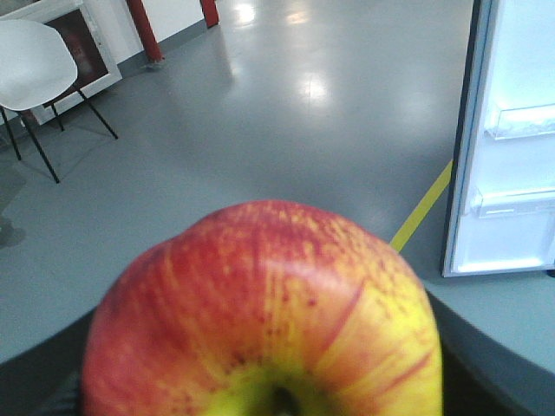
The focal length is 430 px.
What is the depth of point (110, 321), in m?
0.08
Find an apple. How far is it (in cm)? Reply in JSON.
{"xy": [274, 309], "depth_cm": 7.2}
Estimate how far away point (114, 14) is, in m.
3.23
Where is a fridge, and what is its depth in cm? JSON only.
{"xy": [499, 224], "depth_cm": 135.2}
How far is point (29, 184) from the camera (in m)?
2.59
